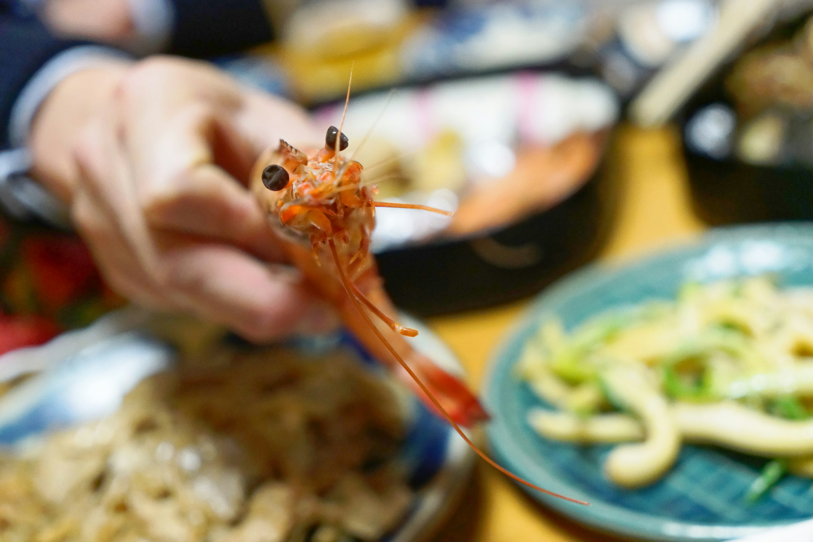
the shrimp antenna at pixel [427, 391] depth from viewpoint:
7.5 in.
